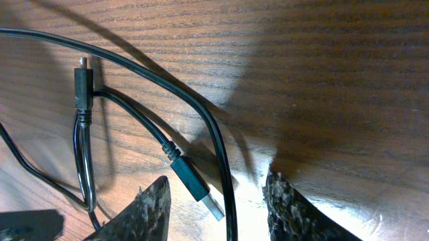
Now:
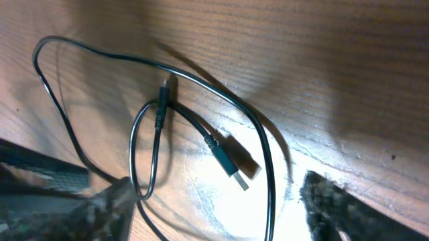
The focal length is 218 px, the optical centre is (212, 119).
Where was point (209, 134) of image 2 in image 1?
[169, 139]
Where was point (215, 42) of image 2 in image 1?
[137, 14]
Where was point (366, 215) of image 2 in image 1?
on the gripper
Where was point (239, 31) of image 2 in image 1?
out of view
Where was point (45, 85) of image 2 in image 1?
out of view
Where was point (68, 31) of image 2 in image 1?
out of view
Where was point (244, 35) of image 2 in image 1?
out of view
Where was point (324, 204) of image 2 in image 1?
on the gripper
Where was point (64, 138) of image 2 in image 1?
[25, 180]
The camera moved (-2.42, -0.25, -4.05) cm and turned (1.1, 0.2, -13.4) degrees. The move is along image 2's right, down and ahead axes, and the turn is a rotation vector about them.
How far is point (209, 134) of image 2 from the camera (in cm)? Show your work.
In image 1: (169, 139)
Lens distortion: small
Without the rotation = (169, 139) rotated by (-1.1, -0.2, 13.4) degrees = (164, 133)
Shift in x = 164 − 209 = -45 px
Pixels from centre = 164 − 212 = -48 px
Depth = (focal length × move right − pixels from centre × move ahead) / shift = (218 × (-2.42) − (-48) × (-4.05)) / (-45) = (-527.56 − 194.4) / (-45) = -721.96 / (-45) = 16.0 cm
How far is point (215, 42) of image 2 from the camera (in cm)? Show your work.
In image 1: (137, 14)
Lens distortion: small
Without the rotation = (137, 14) rotated by (-1.1, -0.2, 13.4) degrees = (163, 5)
Shift in x = 163 − 215 = -52 px
Pixels from centre = 163 − 212 = -49 px
Depth = (focal length × move right − pixels from centre × move ahead) / shift = (218 × (-2.42) − (-49) × (-4.05)) / (-52) = (-527.56 − 198.45) / (-52) = -726.01 / (-52) = 14.0 cm
